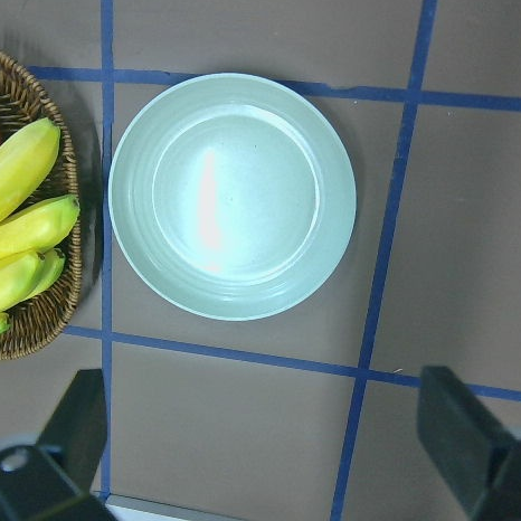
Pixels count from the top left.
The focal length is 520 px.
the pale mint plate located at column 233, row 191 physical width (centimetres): 19
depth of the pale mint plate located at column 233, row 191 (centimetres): 42
